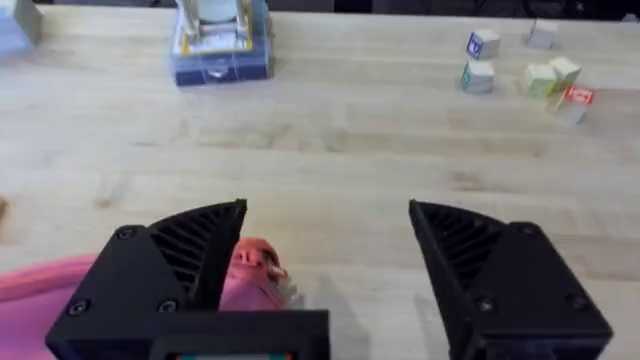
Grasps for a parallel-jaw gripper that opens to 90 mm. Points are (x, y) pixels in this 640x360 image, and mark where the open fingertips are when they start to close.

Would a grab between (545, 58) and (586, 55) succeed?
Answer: No

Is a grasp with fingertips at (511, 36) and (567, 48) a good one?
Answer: Yes

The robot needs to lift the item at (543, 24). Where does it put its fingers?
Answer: [[519, 34], [557, 40]]

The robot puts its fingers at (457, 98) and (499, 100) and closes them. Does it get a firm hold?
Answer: No

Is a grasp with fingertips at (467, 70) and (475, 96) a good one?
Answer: Yes

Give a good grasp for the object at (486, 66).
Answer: [[451, 76], [498, 91]]

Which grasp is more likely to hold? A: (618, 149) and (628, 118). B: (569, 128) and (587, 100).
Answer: B

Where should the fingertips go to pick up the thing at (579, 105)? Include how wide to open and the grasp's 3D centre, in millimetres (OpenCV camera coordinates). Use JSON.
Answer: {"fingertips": [[549, 101], [589, 117]], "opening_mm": 48, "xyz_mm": [305, -82, 456]}

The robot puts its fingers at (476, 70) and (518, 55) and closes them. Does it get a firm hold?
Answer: No

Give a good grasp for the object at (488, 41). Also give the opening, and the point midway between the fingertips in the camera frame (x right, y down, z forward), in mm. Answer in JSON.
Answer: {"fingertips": [[460, 43], [504, 54]], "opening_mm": 64, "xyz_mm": [231, -185, 537]}

